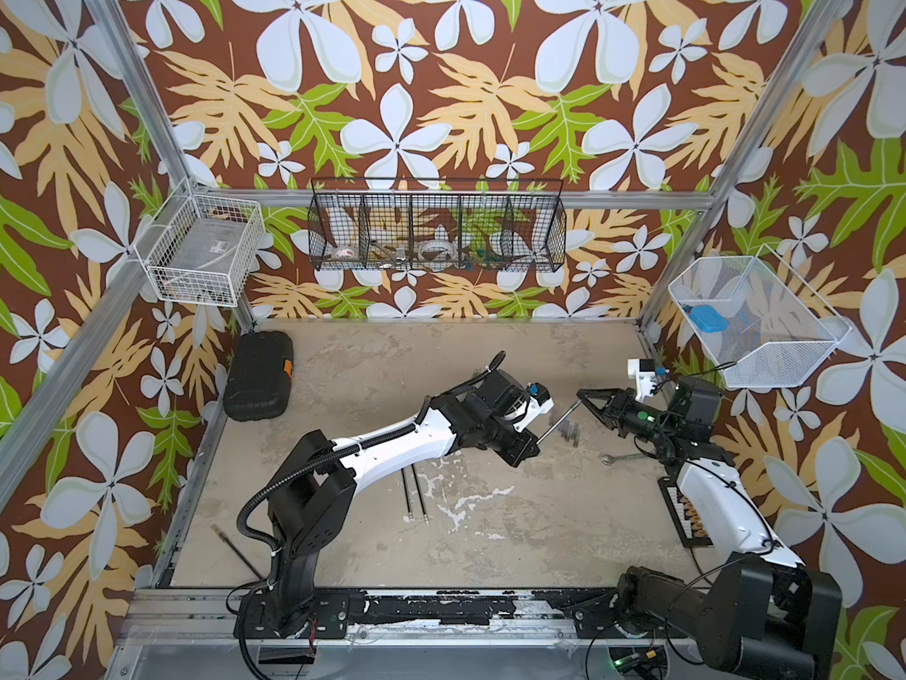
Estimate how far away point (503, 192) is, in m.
0.938
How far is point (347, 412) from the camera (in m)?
1.035
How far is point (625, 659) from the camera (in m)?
0.758
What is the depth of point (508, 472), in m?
0.937
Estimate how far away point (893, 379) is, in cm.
59.1
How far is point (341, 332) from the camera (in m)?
1.213
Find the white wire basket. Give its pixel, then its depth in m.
(206, 250), 0.869 m
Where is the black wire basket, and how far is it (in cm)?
(498, 225), 99.2 cm
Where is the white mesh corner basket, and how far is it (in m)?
(778, 330), 0.787 m
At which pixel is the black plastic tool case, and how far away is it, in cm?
(259, 379), 101.6 cm
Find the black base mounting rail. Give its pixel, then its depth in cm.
(581, 614), 75.5 cm
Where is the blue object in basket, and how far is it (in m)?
(710, 320), 0.869 m
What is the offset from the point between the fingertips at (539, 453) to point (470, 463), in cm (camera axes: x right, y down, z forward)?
-11.9, 5.5, 14.9
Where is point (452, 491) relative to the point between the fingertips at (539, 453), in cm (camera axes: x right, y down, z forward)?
-16.2, 10.5, 10.3
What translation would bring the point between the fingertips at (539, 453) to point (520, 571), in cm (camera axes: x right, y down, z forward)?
-3.6, 23.2, 0.7
